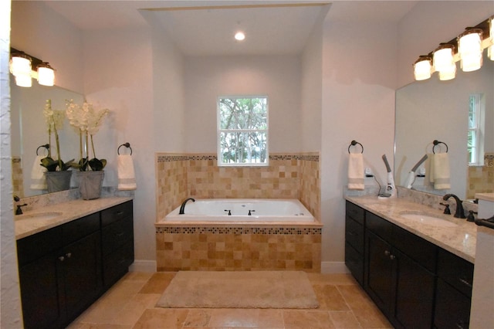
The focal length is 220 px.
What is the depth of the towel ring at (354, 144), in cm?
243.6
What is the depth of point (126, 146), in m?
2.484
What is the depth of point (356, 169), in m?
2.354
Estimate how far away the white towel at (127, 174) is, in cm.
238.5
